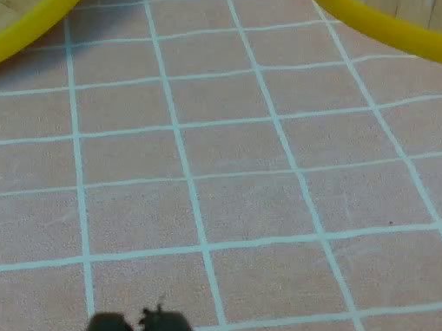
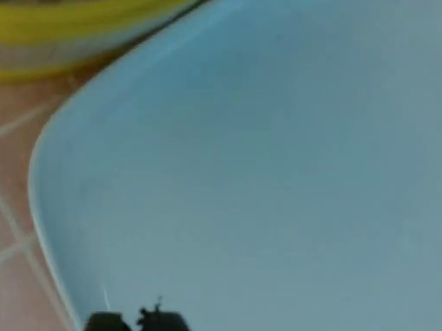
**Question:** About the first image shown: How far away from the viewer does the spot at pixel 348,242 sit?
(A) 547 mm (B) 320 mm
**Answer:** B

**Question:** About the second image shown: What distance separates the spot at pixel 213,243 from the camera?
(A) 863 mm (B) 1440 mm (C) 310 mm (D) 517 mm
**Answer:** C

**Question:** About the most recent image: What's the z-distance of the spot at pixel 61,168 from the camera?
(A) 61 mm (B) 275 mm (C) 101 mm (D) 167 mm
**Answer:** B

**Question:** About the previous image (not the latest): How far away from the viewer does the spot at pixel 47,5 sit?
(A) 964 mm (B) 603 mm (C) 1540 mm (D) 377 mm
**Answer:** D

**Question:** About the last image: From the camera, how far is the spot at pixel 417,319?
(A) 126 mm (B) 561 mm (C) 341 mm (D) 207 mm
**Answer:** C

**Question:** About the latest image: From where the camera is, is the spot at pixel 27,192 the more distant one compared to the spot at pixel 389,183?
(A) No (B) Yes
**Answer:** A

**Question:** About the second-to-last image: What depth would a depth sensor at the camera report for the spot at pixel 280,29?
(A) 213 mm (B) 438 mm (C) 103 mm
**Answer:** B

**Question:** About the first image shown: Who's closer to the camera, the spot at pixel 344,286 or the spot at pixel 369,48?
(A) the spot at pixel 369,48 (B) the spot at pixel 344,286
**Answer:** B

